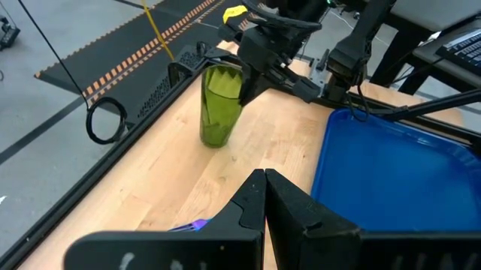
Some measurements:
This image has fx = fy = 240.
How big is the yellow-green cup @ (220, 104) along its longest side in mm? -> 170 millimetres
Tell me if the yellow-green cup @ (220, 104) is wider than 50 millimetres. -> yes
